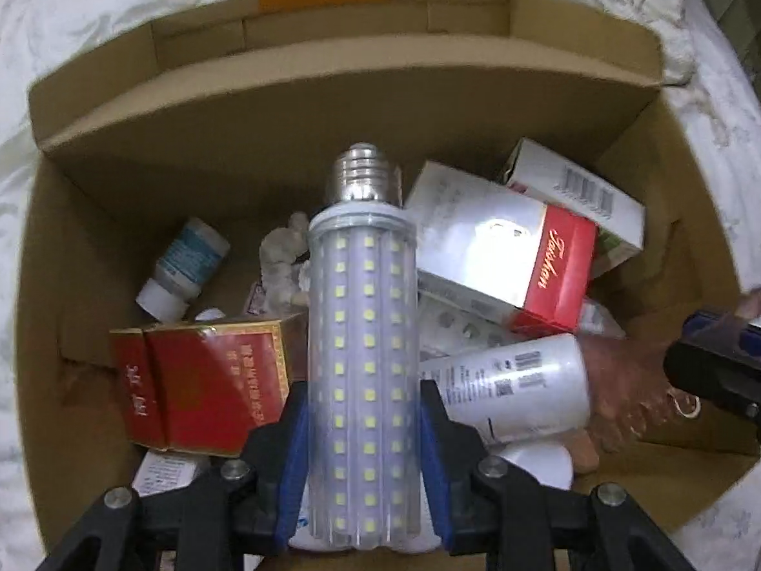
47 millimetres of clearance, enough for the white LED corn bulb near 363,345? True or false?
True.
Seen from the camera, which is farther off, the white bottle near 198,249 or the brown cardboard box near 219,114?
The white bottle.
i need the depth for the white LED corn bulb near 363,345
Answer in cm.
10.5 centimetres.
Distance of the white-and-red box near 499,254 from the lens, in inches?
6.3 inches.
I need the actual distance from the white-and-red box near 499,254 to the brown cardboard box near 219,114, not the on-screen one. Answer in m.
0.124 metres.
